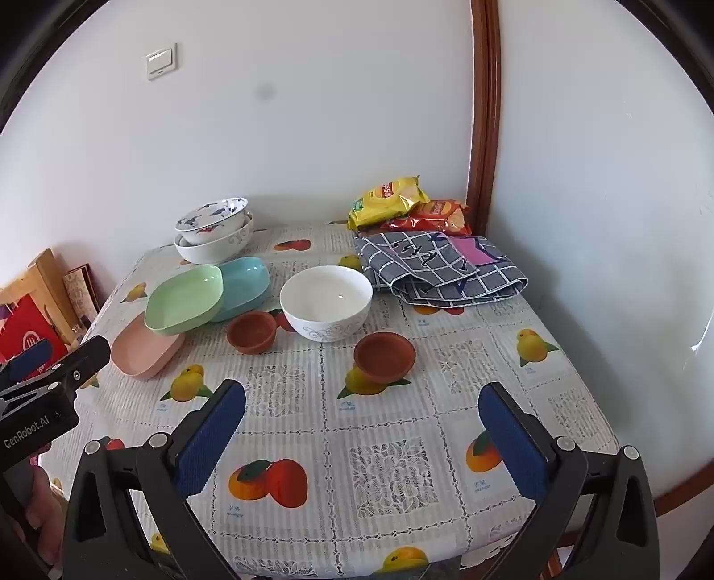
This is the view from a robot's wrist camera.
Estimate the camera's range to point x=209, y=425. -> Point x=209, y=425 sits about 7.5 centimetres away.
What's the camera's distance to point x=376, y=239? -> I'd estimate 50.4 centimetres.
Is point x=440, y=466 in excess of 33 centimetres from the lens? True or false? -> false
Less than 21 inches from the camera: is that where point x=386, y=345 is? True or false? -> true
